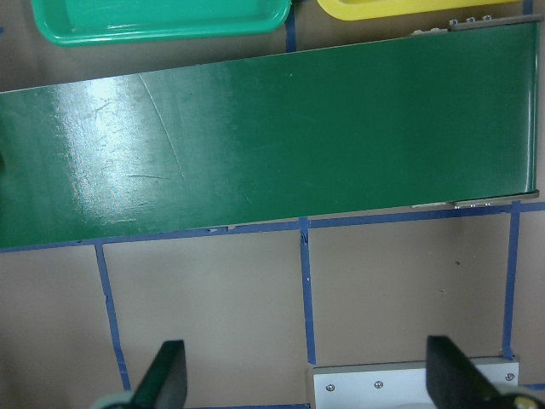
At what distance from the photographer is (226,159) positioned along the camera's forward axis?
1.206 ft

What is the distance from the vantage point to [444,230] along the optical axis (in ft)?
1.467

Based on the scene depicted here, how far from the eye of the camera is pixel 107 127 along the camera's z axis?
1.198 feet

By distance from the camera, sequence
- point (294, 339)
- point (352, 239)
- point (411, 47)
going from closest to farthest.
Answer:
point (411, 47) < point (352, 239) < point (294, 339)

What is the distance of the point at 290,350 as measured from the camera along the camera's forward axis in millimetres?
493

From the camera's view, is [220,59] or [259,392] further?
[259,392]

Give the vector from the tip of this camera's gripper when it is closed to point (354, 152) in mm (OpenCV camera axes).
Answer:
(61, -105, 201)

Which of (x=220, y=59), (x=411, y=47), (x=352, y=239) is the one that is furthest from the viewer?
(x=352, y=239)

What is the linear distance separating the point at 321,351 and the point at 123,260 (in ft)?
0.872

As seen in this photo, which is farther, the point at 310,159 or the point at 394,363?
the point at 394,363

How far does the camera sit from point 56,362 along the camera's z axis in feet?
1.673

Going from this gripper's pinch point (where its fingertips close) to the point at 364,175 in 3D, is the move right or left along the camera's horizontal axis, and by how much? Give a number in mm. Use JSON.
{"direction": "right", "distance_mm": 72}

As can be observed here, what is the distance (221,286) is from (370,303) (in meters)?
0.179

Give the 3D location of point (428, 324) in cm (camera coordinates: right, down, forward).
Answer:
(18.6, 14.4, 47.7)

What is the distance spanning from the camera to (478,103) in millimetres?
347

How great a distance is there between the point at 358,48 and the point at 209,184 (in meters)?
0.179

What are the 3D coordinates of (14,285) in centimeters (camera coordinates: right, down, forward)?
(-31.9, 9.9, 48.4)

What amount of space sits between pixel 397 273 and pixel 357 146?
0.591ft

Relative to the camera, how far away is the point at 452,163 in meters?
0.360

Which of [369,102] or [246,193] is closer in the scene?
[369,102]

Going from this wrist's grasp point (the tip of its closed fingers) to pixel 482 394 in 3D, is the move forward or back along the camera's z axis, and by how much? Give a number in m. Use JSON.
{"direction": "back", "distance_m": 0.051}

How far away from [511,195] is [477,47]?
137mm

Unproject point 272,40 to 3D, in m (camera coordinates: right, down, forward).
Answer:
(-0.001, -0.168, 0.406)

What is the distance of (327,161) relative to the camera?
1.194ft

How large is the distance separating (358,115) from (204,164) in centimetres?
14.7

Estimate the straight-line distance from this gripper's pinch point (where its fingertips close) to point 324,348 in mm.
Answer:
355

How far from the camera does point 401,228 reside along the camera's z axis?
44.8 cm
